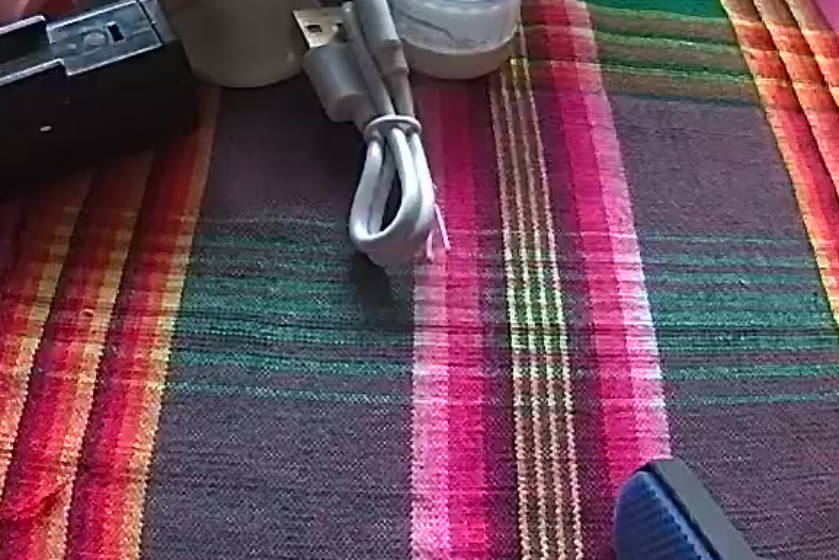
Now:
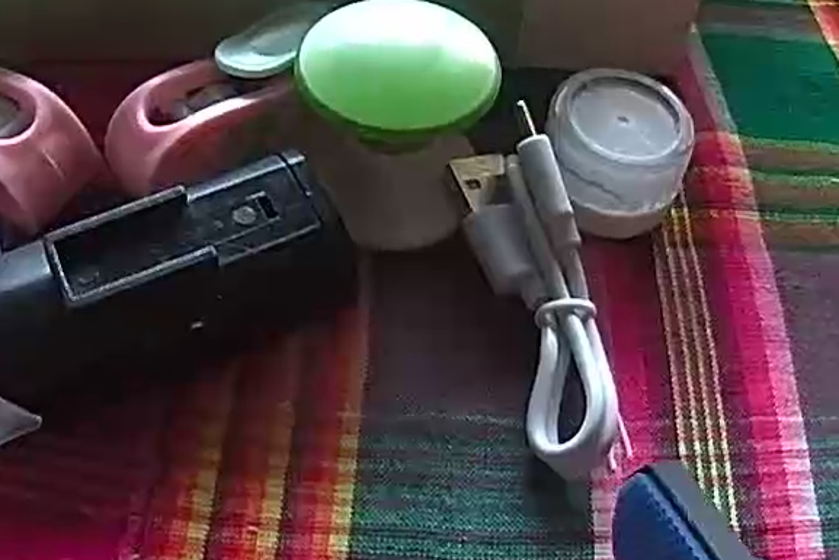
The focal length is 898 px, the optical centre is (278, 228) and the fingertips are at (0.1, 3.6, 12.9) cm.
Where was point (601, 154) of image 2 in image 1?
out of view
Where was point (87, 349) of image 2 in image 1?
out of view
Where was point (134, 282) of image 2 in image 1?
out of view
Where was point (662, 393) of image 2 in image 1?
[490, 207]
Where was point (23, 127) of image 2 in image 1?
out of view
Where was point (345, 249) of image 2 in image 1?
[187, 74]
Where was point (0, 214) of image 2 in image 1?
out of view
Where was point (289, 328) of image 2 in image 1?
[140, 147]
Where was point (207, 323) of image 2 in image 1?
[55, 128]
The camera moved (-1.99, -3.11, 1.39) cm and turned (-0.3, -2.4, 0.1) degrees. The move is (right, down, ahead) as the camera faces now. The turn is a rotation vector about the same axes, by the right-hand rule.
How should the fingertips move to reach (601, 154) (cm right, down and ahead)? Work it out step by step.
Match in image 1: out of view, so can't triangulate
Depth by eye: about 14.3 cm
Right of the camera: about 5.4 cm
Down from the camera: about -1.2 cm
Offset = (right, down, depth) - fingertips = (5.4, -1.2, 14.3) - (0.1, 3.6, 12.9) = (5.3, -4.8, 1.4) cm
If I closed now, would that point be between the fingertips? no
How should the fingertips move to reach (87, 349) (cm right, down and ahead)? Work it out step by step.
Match in image 1: out of view, so can't triangulate
Depth by eye: about 12.5 cm
Right of the camera = (x - centre x) * depth / focal length = (87 - 278) * 12.5 / 898 = -2.7 cm
Down from the camera = (y - centre y) * depth / focal length = (349 - 228) * 12.5 / 898 = 1.7 cm
Offset = (right, down, depth) - fingertips = (-2.7, 1.7, 12.5) - (0.1, 3.6, 12.9) = (-2.8, -1.9, -0.4) cm
If I closed now, would that point be between the fingertips? no
